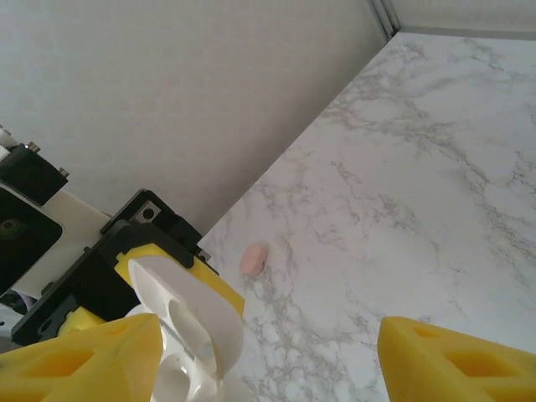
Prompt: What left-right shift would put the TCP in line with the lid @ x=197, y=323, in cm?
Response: left 2.1 centimeters

